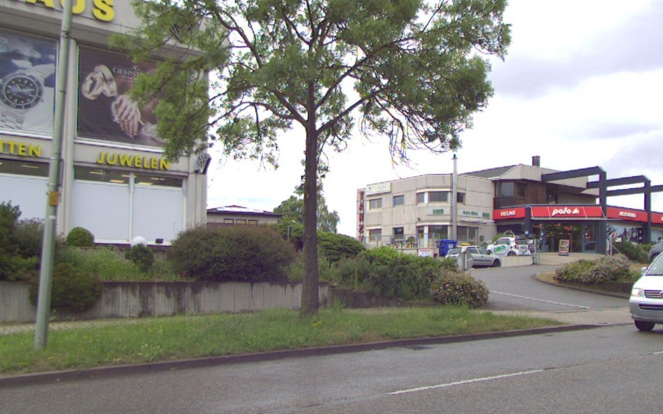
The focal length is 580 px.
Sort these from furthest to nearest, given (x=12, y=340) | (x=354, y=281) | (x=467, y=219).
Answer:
(x=467, y=219) → (x=354, y=281) → (x=12, y=340)

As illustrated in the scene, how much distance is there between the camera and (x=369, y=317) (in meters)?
12.7

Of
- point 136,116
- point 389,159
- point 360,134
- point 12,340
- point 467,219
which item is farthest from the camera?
point 467,219

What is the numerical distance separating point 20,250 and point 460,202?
4140 centimetres

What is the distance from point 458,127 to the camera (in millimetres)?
12688

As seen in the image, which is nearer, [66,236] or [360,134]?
[360,134]

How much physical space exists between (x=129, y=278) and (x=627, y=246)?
40.8 metres

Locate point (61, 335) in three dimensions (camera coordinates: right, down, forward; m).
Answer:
(-4.60, 2.10, 9.51)

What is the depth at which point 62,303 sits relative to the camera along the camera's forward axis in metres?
14.2

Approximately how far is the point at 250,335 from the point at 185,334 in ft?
3.61

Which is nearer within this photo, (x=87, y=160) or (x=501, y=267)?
(x=87, y=160)

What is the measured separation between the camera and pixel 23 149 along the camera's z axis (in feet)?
63.2

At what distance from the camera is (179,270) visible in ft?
55.3

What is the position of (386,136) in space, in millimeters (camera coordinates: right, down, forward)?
(1312, -1610, 14225)

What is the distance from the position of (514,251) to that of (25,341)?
115 feet

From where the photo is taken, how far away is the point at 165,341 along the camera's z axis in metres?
9.24

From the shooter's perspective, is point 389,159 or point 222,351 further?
point 389,159

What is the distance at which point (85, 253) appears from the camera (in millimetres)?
15647

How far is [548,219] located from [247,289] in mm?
38967

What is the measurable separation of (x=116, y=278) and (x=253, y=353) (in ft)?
25.4

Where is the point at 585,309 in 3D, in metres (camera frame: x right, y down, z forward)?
(7.69, 3.02, 17.91)

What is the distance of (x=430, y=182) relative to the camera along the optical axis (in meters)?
50.5

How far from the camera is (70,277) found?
14.4 m
